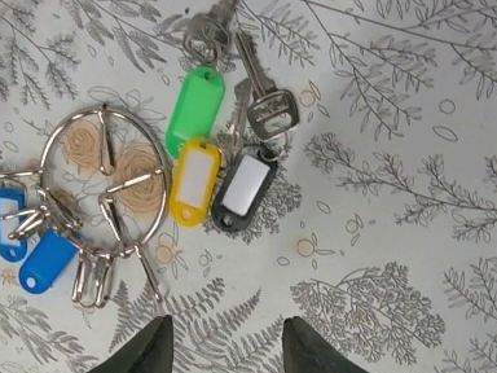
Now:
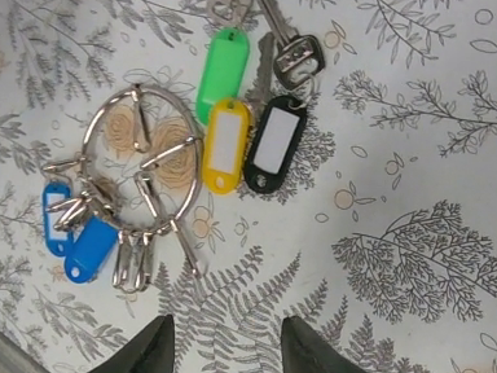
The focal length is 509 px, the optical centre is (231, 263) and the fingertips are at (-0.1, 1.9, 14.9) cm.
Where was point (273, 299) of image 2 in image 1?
[232, 327]
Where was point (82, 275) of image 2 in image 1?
[38, 285]
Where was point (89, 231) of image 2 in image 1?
[47, 243]
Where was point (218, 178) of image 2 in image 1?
[184, 210]
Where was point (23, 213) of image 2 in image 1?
out of view
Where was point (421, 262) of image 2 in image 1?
[369, 311]
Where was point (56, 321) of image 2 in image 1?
[5, 323]
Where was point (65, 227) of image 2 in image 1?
[20, 236]
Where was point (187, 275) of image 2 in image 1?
[148, 295]
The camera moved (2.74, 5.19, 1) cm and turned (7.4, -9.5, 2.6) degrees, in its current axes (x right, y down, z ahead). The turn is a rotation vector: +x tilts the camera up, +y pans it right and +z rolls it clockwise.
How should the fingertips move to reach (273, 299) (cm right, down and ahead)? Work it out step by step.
Match in image 1: (232, 327)
Lens distortion: small
Without the rotation = (232, 327) rotated by (-7.4, 9.5, -2.6) degrees = (323, 395)
Parallax in y = 395 - 299 = 96 px
Pixels from centre = 395 - 263 = 132 px
Depth = (focal length * move down - pixels from centre * move ahead) / parallax = (509 * 5.19 - 132 * 1) / 96 = (2641.71 - 132) / 96 = 2509.71 / 96 = 26.1 cm
Right of the camera = (x - centre x) * depth / focal length = (273 - 231) * 26.1 / 509 = 2.2 cm
Down from the camera = (y - centre y) * depth / focal length = (299 - 263) * 26.1 / 509 = 1.8 cm
From the fingertips = (right, down, depth) - fingertips = (2.2, 1.8, 26.1) - (-0.1, 1.9, 14.9) = (2.3, -0.1, 11.2) cm
Between the fingers? no
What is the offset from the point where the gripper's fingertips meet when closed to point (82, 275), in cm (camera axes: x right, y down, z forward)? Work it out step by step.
Match in image 1: (38, 285)
Lens distortion: small
Without the rotation = (38, 285) rotated by (-7.4, 9.5, -2.6) degrees = (130, 356)
Parallax in y = 356 - 275 = 81 px
Pixels from centre = 356 - 263 = 93 px
Depth = (focal length * move down - pixels from centre * move ahead) / parallax = (509 * 5.19 - 93 * 1) / 81 = (2641.71 - 93) / 81 = 2548.71 / 81 = 31.5 cm
Right of the camera = (x - centre x) * depth / focal length = (82 - 231) * 31.5 / 509 = -9.2 cm
Down from the camera = (y - centre y) * depth / focal length = (275 - 263) * 31.5 / 509 = 0.7 cm
From the fingertips = (right, down, depth) - fingertips = (-9.2, 0.7, 31.5) - (-0.1, 1.9, 14.9) = (-9.1, -1.2, 16.6) cm
Between the fingers? no
